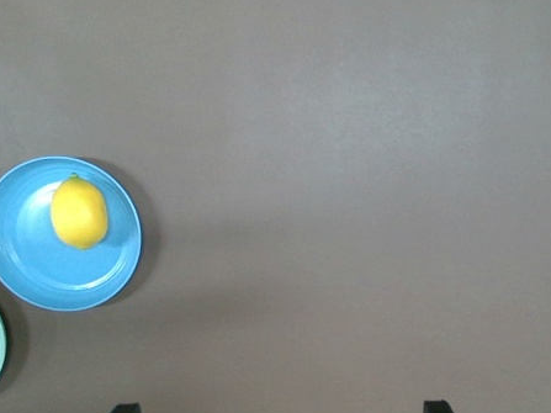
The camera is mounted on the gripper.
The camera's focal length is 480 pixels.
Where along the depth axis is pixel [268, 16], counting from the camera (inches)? 24.4 in
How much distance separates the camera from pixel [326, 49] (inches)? 24.4 in
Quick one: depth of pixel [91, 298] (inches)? 25.1 in
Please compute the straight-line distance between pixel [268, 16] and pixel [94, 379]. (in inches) 21.3 in
